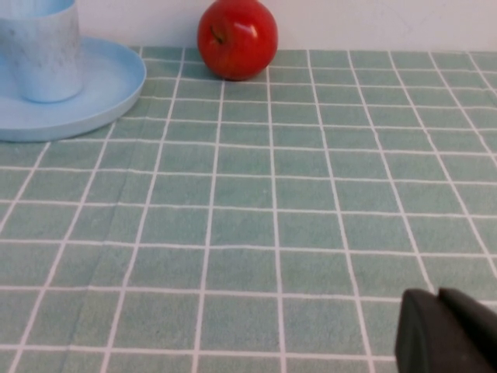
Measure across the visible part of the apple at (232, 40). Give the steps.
Actual size: about 7.6 cm
Edges: (197, 40), (277, 40)
Size in pixels = 277 - 197 = 80 px
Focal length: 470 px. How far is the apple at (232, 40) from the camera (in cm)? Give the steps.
Depth = focal length * actual size / size in pixels = 470 * 7.6 / 80 = 44.6 cm
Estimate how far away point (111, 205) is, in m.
0.333
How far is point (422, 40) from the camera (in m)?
0.524
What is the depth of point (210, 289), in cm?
28.6
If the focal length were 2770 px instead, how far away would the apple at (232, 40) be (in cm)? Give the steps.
Depth = focal length * actual size / size in pixels = 2770 * 7.6 / 80 = 263.1 cm
